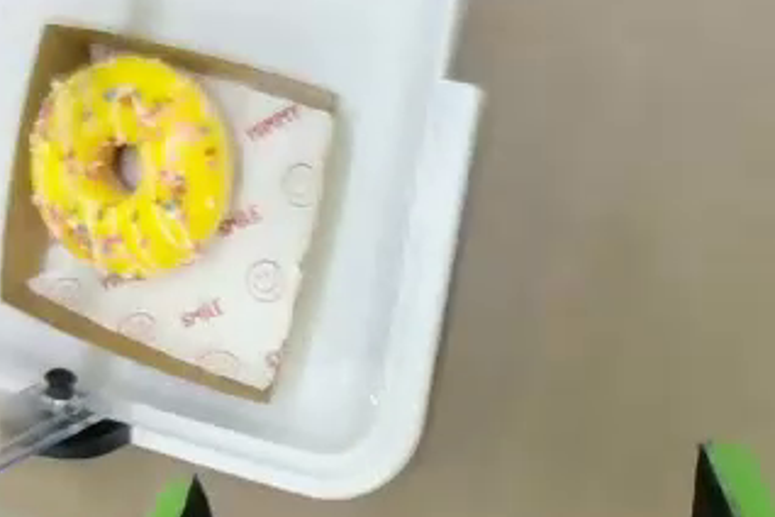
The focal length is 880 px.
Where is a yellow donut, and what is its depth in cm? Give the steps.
Position in the image: (127, 101)
Opposite edges: (130, 57), (130, 276)
Size in pixels = 276 - 57 = 219 px
Actual size ≈ 9.2 cm
Distance = focal length × actual size / size in pixels = 880 × 9.2 / 219 = 37.0 cm
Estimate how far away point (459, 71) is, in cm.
35.4
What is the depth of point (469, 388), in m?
0.367
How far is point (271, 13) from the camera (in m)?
0.362
